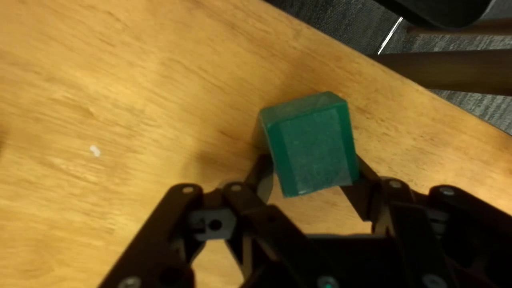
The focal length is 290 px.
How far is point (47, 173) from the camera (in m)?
0.147
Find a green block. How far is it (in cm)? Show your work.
Location: (314, 150)
Edges: (300, 97), (319, 190)
Size in the image = sqrt((319 - 300)^2 + (190 - 97)^2) = 95 px
Real size: about 4.7 cm
Depth = focal length * real size / size in the image = 290 * 4.7 / 95 = 14.3 cm
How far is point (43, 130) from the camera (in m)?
0.140
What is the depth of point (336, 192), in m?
0.179
